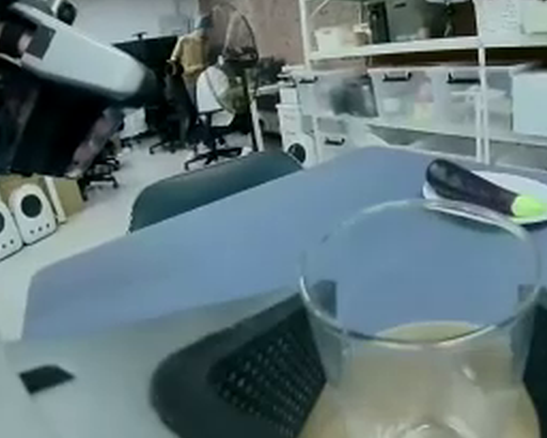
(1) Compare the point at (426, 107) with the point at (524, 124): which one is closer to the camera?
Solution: the point at (524, 124)
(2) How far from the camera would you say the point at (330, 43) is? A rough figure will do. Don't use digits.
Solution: one hundred eighty-seven centimetres
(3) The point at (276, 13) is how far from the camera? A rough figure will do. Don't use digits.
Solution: three hundred twenty-five centimetres
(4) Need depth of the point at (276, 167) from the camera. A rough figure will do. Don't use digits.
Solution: sixty-one centimetres
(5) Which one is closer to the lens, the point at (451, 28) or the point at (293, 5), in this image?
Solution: the point at (451, 28)
